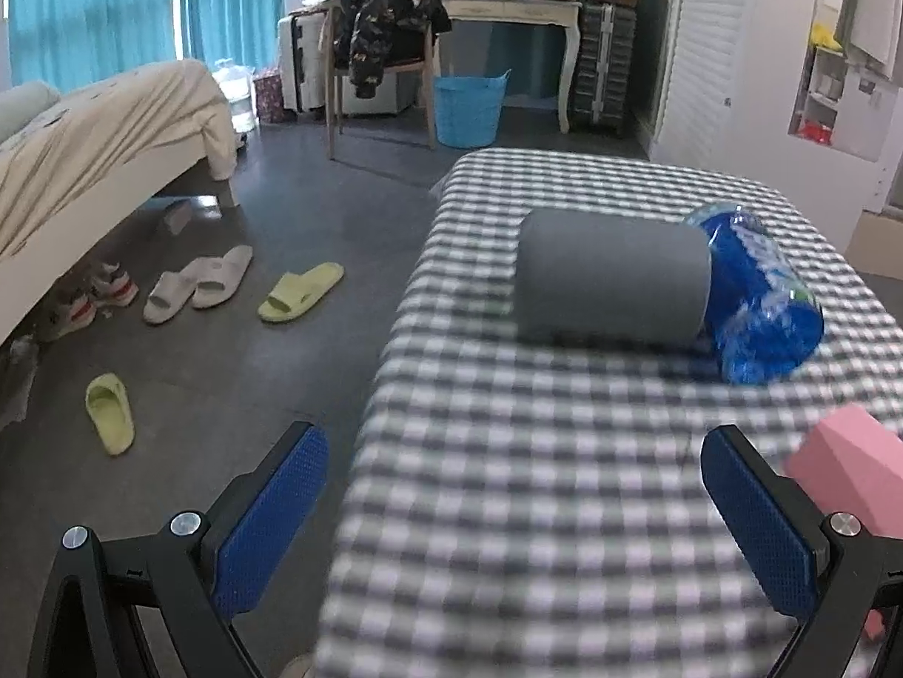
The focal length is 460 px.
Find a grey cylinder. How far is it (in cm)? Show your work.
Pixel: (593, 276)
Edge pixels: (515, 273), (710, 282)
Size in pixels = sqrt((710 - 515)^2 + (282 - 273)^2) = 195 px
True size: about 10.3 cm
Depth = focal length * true size / size in pixels = 460 * 10.3 / 195 = 24.3 cm
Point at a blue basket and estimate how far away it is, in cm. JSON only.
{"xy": [465, 103], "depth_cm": 184.4}
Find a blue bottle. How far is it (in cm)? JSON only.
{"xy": [766, 323], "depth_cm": 21.1}
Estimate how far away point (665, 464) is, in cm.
19.9
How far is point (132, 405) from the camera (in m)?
0.736
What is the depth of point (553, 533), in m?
0.171
